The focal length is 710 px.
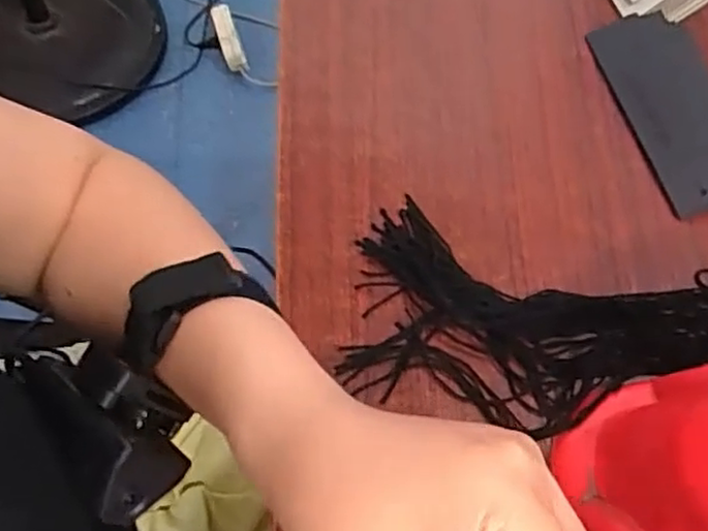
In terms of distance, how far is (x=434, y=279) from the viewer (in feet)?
1.093

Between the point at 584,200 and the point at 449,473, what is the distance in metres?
0.230

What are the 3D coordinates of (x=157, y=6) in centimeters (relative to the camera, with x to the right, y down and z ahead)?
(-37.6, -49.9, 140.7)

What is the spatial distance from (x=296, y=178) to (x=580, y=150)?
5.99 inches

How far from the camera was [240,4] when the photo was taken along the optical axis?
4.685ft

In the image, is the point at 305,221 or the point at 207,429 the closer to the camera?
the point at 305,221

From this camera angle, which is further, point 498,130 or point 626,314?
point 498,130

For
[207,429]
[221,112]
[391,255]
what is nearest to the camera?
[391,255]

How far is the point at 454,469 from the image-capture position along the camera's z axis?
174mm

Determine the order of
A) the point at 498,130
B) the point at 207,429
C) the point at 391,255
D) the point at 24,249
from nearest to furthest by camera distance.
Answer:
the point at 24,249 < the point at 391,255 < the point at 498,130 < the point at 207,429

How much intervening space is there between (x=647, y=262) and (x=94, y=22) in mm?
1286

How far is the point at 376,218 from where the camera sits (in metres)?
0.359

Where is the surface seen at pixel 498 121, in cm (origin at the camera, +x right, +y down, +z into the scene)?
(7.9, -7.8, 38.1)

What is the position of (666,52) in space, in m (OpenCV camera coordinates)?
(0.181, -0.124, 0.400)

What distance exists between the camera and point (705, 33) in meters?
0.418

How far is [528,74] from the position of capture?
394mm

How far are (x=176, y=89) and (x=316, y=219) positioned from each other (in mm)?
1059

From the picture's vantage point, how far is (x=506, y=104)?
1.266ft

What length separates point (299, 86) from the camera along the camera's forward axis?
39.0 cm

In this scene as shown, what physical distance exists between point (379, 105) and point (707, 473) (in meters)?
0.245

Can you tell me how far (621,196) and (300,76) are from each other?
186mm

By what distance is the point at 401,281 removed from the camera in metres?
0.338

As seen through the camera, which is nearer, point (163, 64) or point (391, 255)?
point (391, 255)
